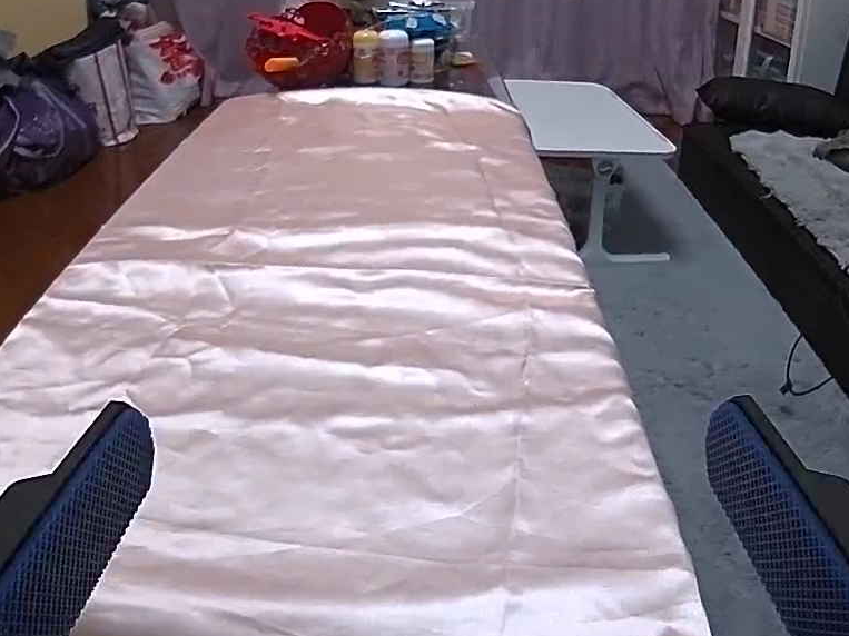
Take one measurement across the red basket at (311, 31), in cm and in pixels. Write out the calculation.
Physical size ≈ 21.1 cm
Opposite edges: (246, 51), (350, 40)
Apparent size = √((350 − 246)² + (51 − 40)²) = 105 px
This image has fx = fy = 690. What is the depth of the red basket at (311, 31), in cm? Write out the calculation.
Distance from the camera = focal length × physical size / apparent size = 690 × 21.1 / 105 = 138.7 cm
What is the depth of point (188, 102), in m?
2.562
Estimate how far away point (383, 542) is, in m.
0.373
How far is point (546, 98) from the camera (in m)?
1.746
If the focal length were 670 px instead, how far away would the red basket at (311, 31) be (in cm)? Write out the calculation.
Distance from the camera = focal length × physical size / apparent size = 670 × 21.1 / 105 = 134.6 cm
